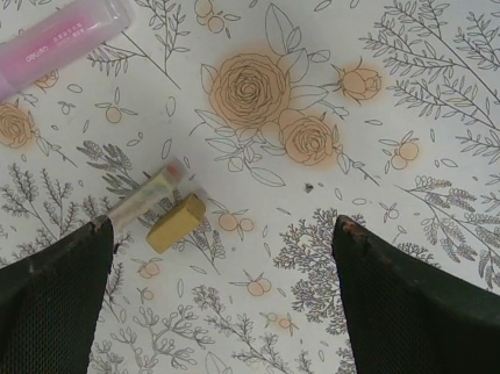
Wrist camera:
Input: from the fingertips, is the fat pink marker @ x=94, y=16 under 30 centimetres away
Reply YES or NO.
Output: YES
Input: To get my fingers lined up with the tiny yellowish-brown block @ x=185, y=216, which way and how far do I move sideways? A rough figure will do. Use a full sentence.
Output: I need to move sideways to line up with the tiny yellowish-brown block @ x=185, y=216, and the move is 2 centimetres left.
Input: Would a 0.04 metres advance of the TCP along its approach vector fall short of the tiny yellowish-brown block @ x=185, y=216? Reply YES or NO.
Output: YES
